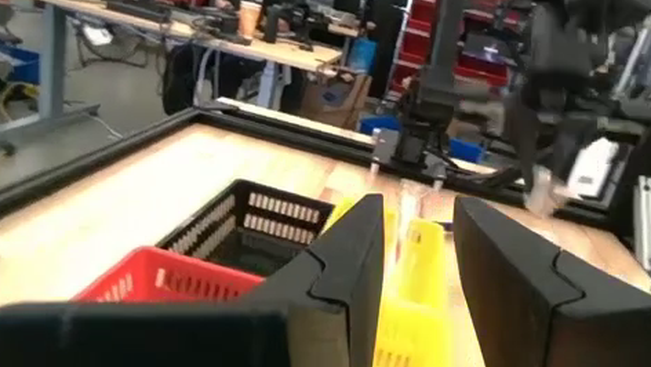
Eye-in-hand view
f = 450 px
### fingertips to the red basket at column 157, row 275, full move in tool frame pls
left 17.1 cm; down 14.5 cm; forward 17.1 cm

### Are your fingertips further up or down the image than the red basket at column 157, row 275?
up

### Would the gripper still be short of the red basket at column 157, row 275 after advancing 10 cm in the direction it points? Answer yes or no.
yes

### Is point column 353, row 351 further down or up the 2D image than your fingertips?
down

